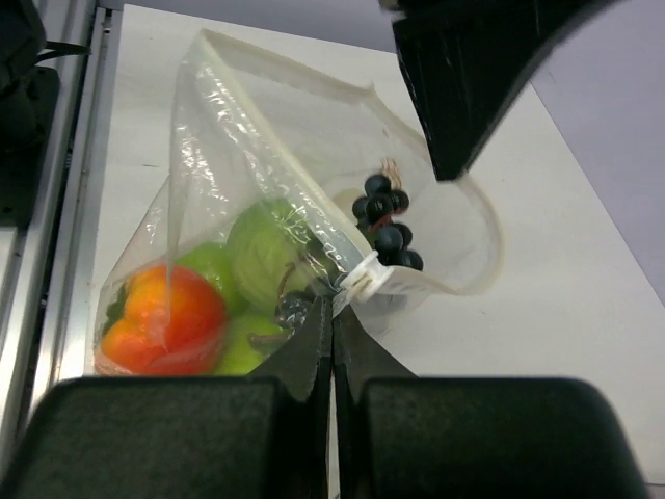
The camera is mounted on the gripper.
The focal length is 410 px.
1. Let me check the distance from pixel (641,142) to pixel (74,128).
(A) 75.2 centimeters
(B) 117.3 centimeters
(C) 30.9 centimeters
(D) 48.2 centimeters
A
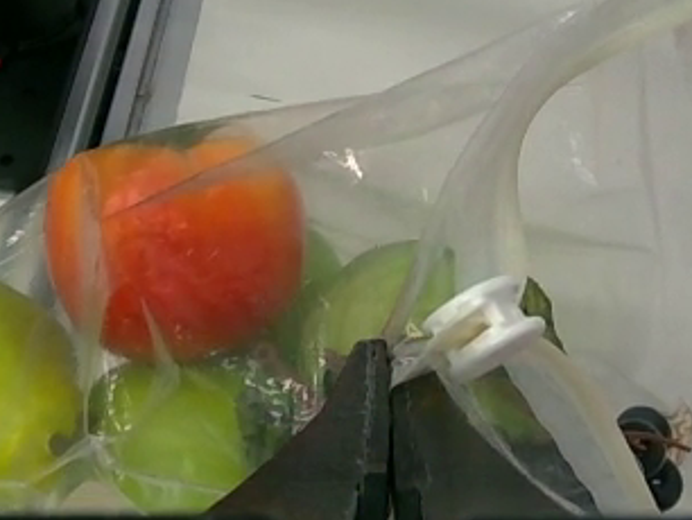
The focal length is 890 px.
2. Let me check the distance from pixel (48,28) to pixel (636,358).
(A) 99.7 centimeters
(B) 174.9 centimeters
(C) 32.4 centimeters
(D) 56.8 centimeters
C
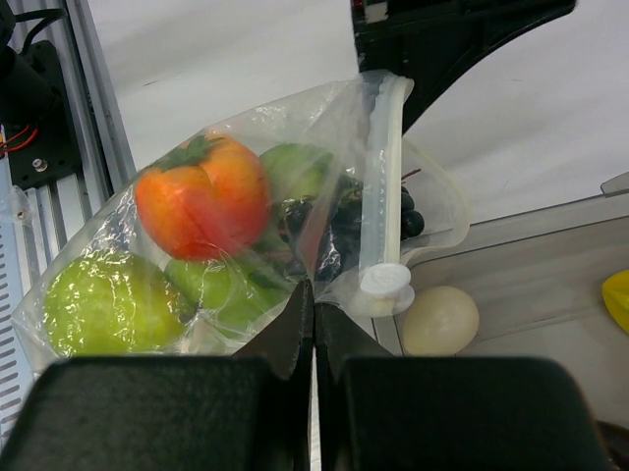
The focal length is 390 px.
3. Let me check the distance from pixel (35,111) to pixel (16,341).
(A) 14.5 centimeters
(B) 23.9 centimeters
B
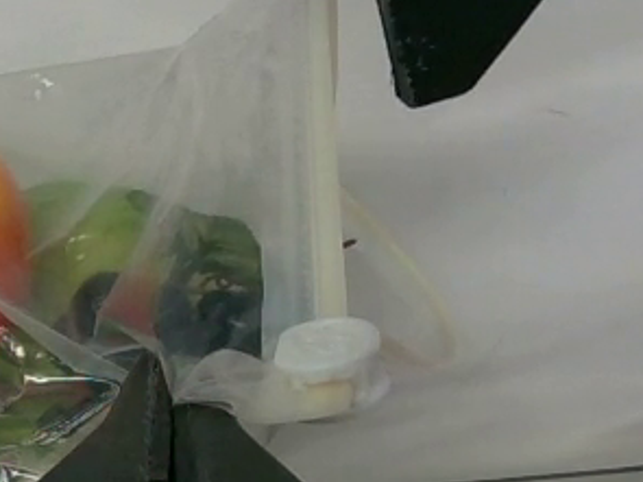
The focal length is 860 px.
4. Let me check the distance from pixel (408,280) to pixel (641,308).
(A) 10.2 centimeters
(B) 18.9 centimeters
A
